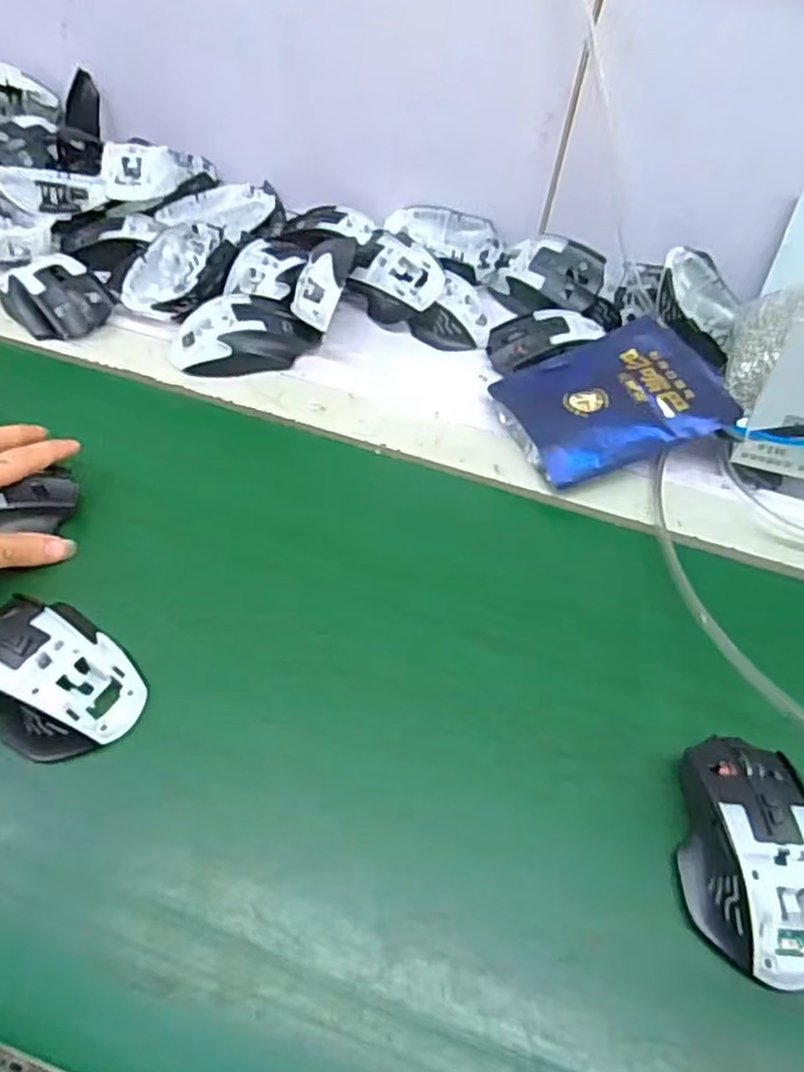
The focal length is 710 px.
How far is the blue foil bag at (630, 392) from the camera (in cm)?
55.5
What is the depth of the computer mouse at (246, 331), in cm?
59.1
